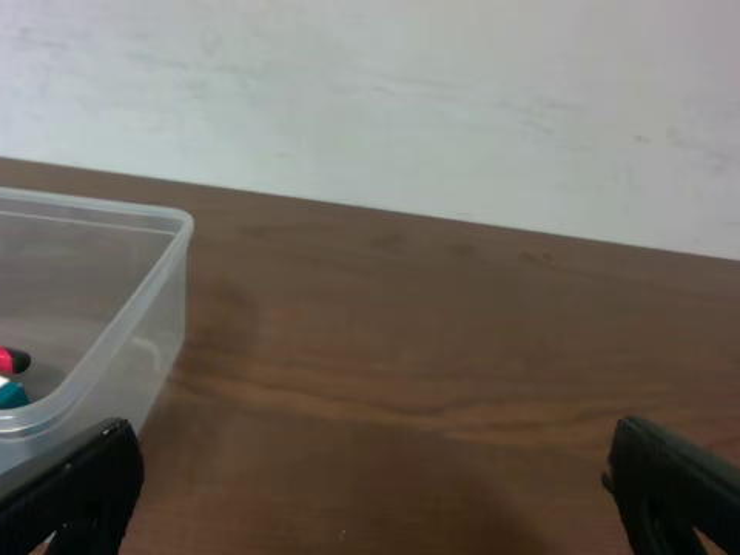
**Would the hand remain short of the container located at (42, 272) following a 200 mm forward move along its axis?**
Yes

**How far do I need to slide sideways to line up with the container? In millimetres, please. Reply in plain English.**
About 229 mm left.

